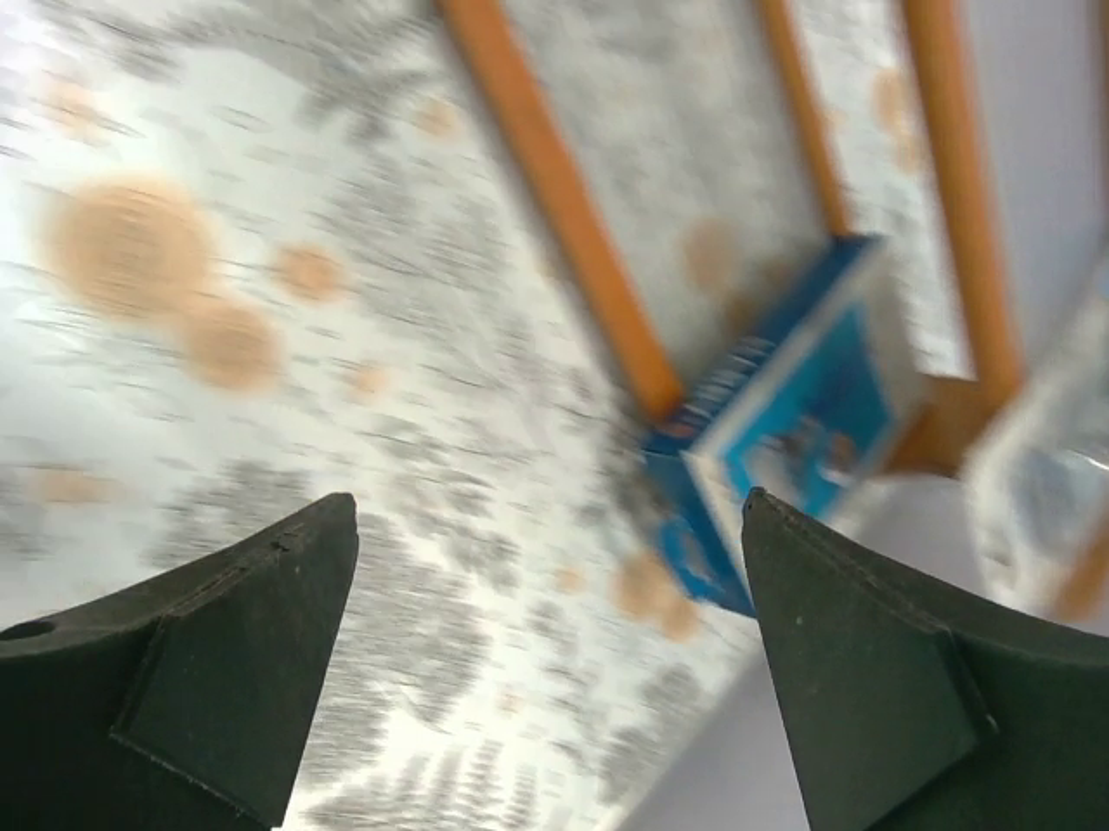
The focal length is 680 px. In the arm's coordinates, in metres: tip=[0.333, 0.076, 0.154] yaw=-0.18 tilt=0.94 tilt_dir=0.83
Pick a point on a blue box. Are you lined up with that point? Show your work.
Blue box: at (810, 399)
Spot straight below the gripper: (338, 435)
Offset right in the picture ≈ 0.219 m
Offset up in the picture ≈ 0.008 m
Picture right, in the arm's axes = (cos(yaw), sin(yaw)) = (cos(-0.18), sin(-0.18)) = (0.984, -0.179)
Picture up, in the arm's axes = (-sin(yaw), cos(yaw)) = (0.179, 0.984)
Move = offset right · picture right + offset up · picture up = 0.219 · (0.984, -0.179) + 0.008 · (0.179, 0.984) = (0.217, -0.031) m
New position = tip + move = (0.333, 0.076) + (0.217, -0.031) = (0.550, 0.045) m
Length of the move = √(0.217² + (-0.031)²) = 0.219 m
Lined up (within 0.02 m)? 0.219 ≥ 0.02, so no
